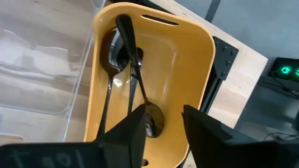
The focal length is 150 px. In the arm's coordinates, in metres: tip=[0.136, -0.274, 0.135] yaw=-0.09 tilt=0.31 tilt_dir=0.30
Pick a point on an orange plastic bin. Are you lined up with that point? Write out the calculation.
Orange plastic bin: at (187, 55)
Where the gripper would land: (134, 75)
Gap right in the picture ≈ 0.074 m
Gap up in the picture ≈ 0.031 m
Picture right, in the arm's axes = (cos(yaw), sin(yaw)) = (cos(-0.09), sin(-0.09)) = (0.996, -0.090)
Picture up, in the arm's axes = (-sin(yaw), cos(yaw)) = (0.090, 0.996)
Move = gap right · picture right + gap up · picture up = 0.074 · (0.996, -0.090) + 0.031 · (0.090, 0.996) = (0.076, 0.024) m
New position = tip + move = (0.136, -0.274) + (0.076, 0.024) = (0.212, -0.250) m
Distance to move = √(0.076² + 0.024²) = 0.080 m
Lined up (within 0.02 m)? 0.080 ≥ 0.02, so no
